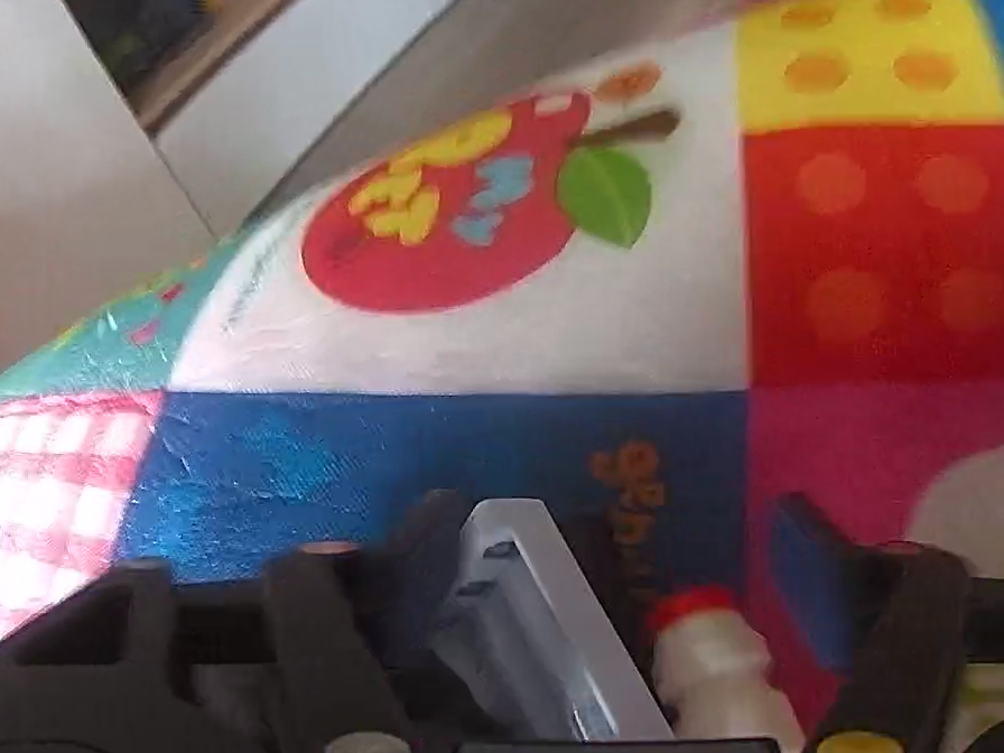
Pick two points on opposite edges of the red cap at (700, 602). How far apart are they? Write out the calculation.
Real size ≈ 1.9 cm
Edge pixels: (647, 620), (731, 593)
Apparent size = √((731 - 647)² + (620 - 593)²) = 88 px
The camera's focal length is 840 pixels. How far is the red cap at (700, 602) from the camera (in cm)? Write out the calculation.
Distance from the camera = focal length × real size / apparent size = 840 × 1.9 / 88 = 18.1 cm
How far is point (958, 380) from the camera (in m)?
0.216
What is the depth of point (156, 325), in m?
0.291
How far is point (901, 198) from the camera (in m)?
0.253
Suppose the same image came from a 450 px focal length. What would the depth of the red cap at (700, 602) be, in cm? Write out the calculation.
Distance from the camera = focal length × real size / apparent size = 450 × 1.9 / 88 = 9.7 cm
